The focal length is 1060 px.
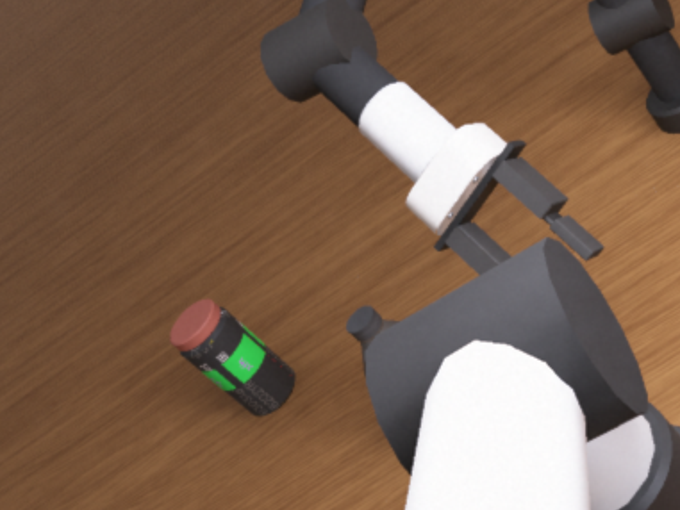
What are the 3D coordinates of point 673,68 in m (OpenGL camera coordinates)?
(0.343, 0.192, -1.054)

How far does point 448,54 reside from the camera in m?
1.584

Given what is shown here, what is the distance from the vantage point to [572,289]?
0.406 meters

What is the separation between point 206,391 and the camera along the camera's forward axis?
138.5cm

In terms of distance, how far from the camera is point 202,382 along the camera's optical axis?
140.6 centimetres

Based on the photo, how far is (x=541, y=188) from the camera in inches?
28.64

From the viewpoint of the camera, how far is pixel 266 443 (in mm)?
1221

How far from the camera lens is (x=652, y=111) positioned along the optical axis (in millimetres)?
1096

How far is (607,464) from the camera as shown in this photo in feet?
1.393

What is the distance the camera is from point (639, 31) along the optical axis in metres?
1.020

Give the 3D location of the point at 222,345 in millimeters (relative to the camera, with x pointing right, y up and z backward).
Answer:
(-127, -98, -1191)

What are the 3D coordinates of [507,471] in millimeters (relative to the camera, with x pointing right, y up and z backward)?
(51, -66, -322)
